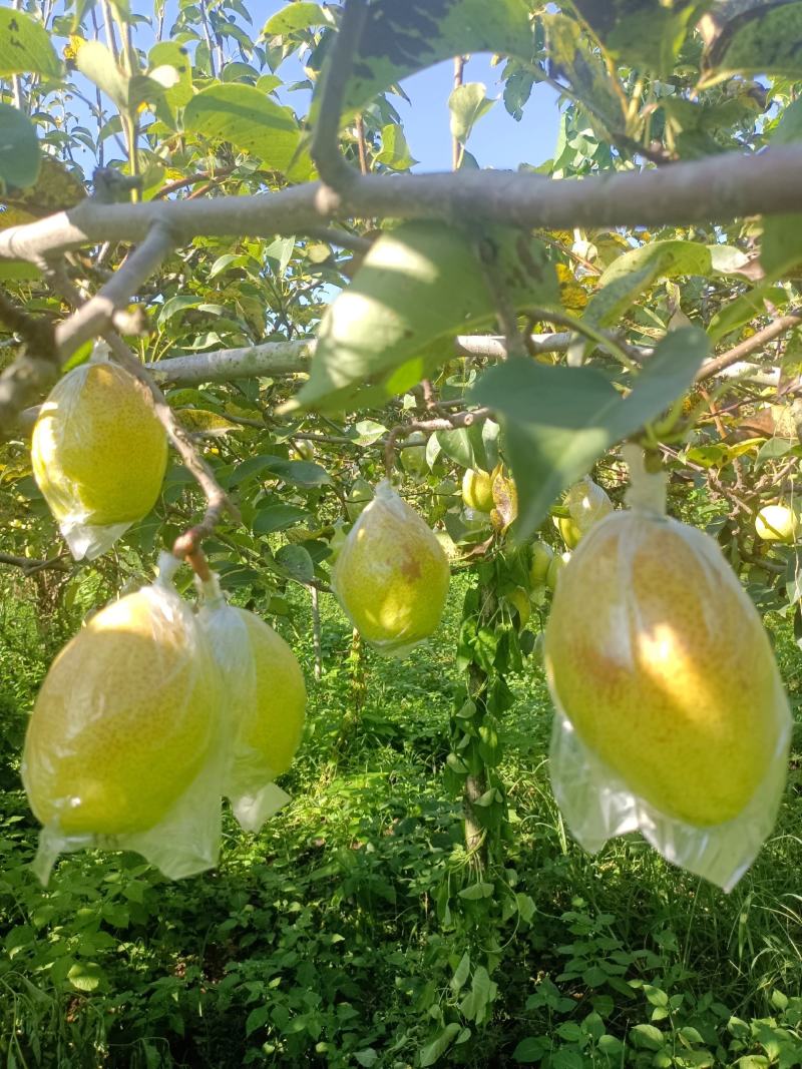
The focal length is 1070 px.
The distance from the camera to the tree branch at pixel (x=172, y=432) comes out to 48.9 cm.
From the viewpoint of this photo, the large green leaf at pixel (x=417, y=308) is 33.2 cm away.
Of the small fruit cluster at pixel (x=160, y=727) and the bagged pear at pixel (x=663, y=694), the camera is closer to the bagged pear.
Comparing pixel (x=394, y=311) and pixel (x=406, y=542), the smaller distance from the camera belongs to pixel (x=394, y=311).
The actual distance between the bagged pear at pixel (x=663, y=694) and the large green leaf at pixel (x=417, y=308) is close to 14.8 cm.
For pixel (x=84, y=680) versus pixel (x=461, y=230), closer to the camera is pixel (x=461, y=230).
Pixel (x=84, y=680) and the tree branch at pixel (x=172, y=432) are 13.0 cm apart.
